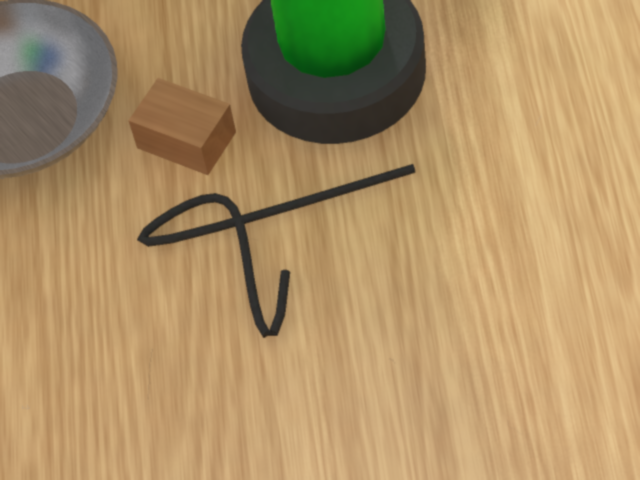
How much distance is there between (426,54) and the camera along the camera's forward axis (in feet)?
3.087

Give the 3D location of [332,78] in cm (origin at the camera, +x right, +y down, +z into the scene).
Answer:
(0.7, -8.5, 89.3)

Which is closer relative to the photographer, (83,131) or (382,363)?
(382,363)

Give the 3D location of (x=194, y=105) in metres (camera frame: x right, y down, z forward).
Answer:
(-0.067, -0.071, 0.904)

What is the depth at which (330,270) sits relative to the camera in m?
0.871

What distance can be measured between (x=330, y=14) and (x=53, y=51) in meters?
0.183

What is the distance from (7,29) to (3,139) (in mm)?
66

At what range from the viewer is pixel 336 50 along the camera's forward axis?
876 mm

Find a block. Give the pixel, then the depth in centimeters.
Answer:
(182, 126), 89.8 centimeters

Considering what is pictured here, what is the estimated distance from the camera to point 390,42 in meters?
0.903

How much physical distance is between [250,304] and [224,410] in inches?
2.30

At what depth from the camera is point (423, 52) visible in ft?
2.976

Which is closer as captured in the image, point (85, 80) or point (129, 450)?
point (129, 450)

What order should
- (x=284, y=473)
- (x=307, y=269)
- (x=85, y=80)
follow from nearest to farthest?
(x=284, y=473), (x=307, y=269), (x=85, y=80)

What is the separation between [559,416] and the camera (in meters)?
0.814

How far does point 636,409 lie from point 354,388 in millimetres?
136

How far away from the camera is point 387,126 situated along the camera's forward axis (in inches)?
35.81

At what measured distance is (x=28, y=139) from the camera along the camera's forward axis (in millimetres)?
929
